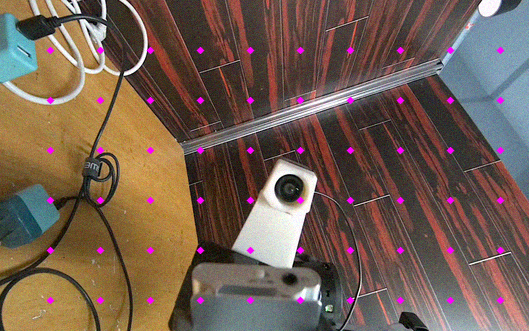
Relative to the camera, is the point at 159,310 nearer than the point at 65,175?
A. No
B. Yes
A. No
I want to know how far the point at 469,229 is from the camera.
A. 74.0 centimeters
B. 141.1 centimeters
A. 74.0 centimeters
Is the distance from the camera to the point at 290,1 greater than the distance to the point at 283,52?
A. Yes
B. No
B. No
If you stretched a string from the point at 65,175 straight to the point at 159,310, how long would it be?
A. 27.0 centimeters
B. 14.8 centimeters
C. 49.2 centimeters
A. 27.0 centimeters
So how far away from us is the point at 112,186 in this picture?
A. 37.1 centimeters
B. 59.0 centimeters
A. 37.1 centimeters
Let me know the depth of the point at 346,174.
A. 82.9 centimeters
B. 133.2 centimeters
A. 82.9 centimeters
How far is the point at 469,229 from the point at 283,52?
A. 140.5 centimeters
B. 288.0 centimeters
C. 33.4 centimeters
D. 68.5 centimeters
D. 68.5 centimeters
